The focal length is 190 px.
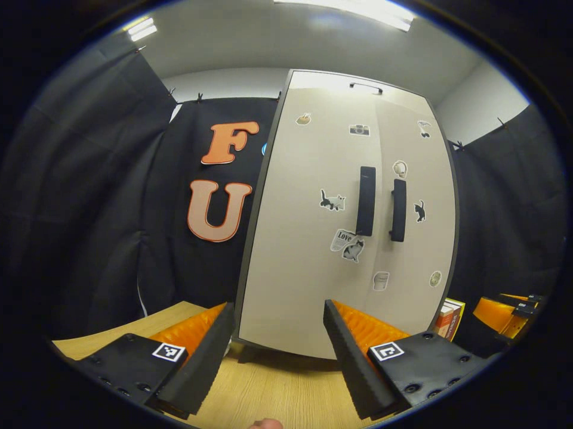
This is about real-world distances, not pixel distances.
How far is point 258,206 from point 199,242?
0.603m

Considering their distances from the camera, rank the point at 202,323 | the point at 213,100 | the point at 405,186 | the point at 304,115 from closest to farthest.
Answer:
1. the point at 202,323
2. the point at 405,186
3. the point at 304,115
4. the point at 213,100

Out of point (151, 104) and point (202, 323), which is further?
point (151, 104)

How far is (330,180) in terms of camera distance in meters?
0.382

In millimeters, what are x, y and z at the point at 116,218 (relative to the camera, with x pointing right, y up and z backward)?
(-734, -14, -583)

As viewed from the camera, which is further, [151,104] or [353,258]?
[151,104]

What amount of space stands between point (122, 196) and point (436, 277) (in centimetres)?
114.9

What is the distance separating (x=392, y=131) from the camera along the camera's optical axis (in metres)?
0.379

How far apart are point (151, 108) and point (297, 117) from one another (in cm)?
86.9

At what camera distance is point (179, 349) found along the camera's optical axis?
0.060 m

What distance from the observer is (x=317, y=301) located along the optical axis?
352mm

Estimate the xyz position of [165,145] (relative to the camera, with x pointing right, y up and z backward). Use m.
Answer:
(-0.680, 0.455, -0.859)

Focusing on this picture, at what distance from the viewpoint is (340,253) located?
0.356 m

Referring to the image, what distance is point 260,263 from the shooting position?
387 mm

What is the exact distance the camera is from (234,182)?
87.0 cm

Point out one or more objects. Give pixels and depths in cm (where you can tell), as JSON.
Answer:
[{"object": "books", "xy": [447, 319]}, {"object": "wooden table", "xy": [280, 387]}, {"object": "shoe cabinet", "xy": [304, 250], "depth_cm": 37.1}]

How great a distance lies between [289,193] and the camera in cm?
39.7

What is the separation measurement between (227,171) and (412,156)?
0.786m
